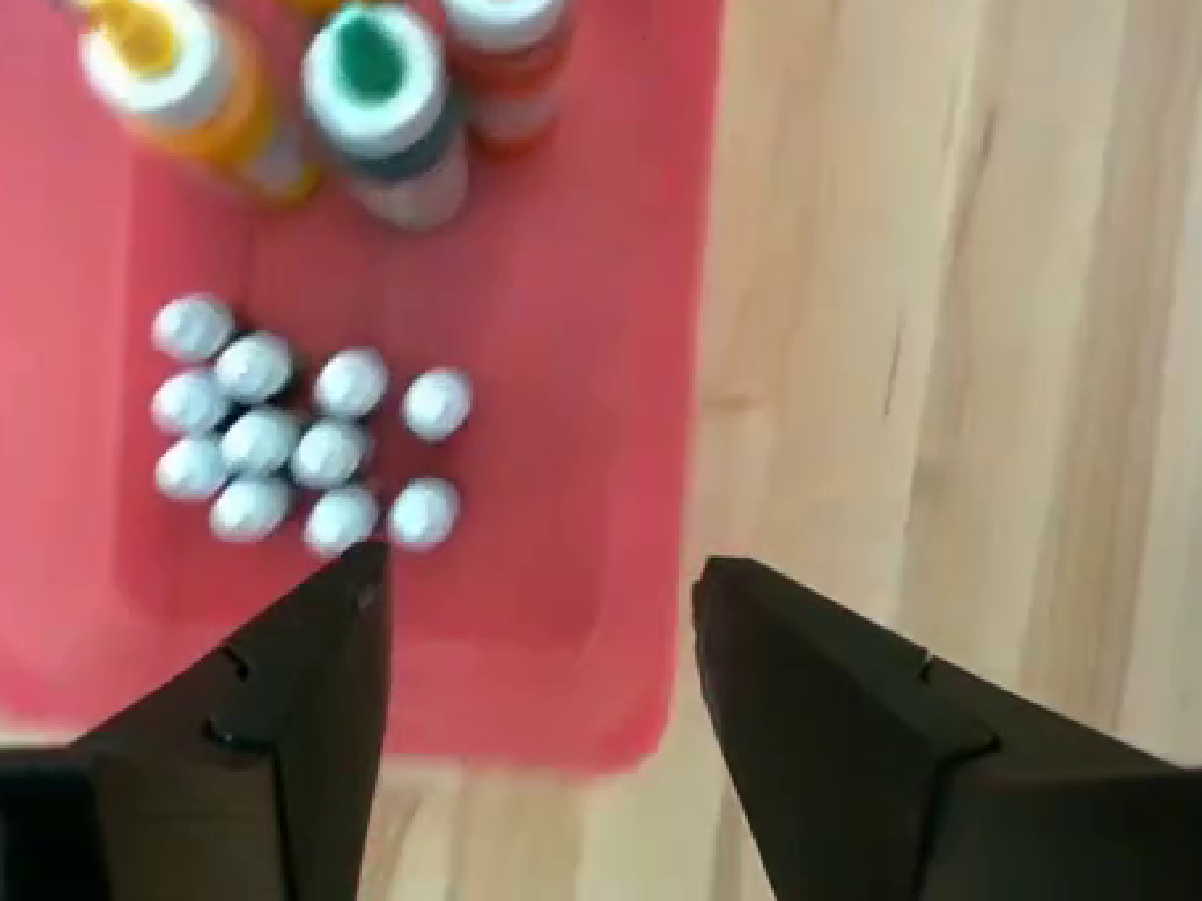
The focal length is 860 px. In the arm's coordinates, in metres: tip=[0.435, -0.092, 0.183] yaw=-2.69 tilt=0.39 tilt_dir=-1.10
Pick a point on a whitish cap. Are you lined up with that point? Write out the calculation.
Whitish cap: at (500, 17)
Going straight down, the gripper lands at: (512, 512)
Offset right in the picture ≈ -0.005 m
Offset up in the picture ≈ 0.114 m
Picture right, in the arm's axes = (cos(yaw), sin(yaw)) = (cos(-2.69), sin(-2.69)) = (-0.900, -0.436)
Picture up, in the arm's axes = (-sin(yaw), cos(yaw)) = (0.436, -0.900)
Move = offset right × picture right + offset up × picture up = -0.005 × (-0.900, -0.436) + 0.114 × (0.436, -0.900) = (0.054, -0.100) m
New position = tip + move = (0.435, -0.092) + (0.054, -0.100) = (0.489, -0.192) m
Length of the move = √(0.054² + (-0.100)²) = 0.114 m
Lined up (within 0.02 m)? 0.114 ≥ 0.02, so no
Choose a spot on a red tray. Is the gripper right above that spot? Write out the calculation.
Red tray: at (540, 297)
Going straight down, the gripper lands at: (512, 512)
Offset right in the picture ≈ 0.010 m
Offset up in the picture ≈ 0.072 m
Picture right, in the arm's axes = (cos(yaw), sin(yaw)) = (cos(-2.69), sin(-2.69)) = (-0.900, -0.436)
Picture up, in the arm's axes = (-sin(yaw), cos(yaw)) = (0.436, -0.900)
Move = offset right × picture right + offset up × picture up = 0.010 × (-0.900, -0.436) + 0.072 × (0.436, -0.900) = (0.022, -0.069) m
New position = tip + move = (0.435, -0.092) + (0.022, -0.069) = (0.457, -0.161) m
Length of the move = √(0.022² + (-0.069)²) = 0.072 m
Lined up (within 0.02 m)? 0.072 ≥ 0.02, so no
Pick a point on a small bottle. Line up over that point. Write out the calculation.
Small bottle: at (376, 85)
Going straight down, the gripper lands at: (512, 512)
Offset right in the picture ≈ -0.034 m
Offset up in the picture ≈ 0.106 m
Picture right, in the arm's axes = (cos(yaw), sin(yaw)) = (cos(-2.69), sin(-2.69)) = (-0.900, -0.436)
Picture up, in the arm's axes = (-sin(yaw), cos(yaw)) = (0.436, -0.900)
Move = offset right × picture right + offset up × picture up = -0.034 × (-0.900, -0.436) + 0.106 × (0.436, -0.900) = (0.077, -0.081) m
New position = tip + move = (0.435, -0.092) + (0.077, -0.081) = (0.512, -0.173) m
Length of the move = √(0.077² + (-0.081)²) = 0.112 m
Already lined up (within 0.02 m)? 0.112 ≥ 0.02, so no
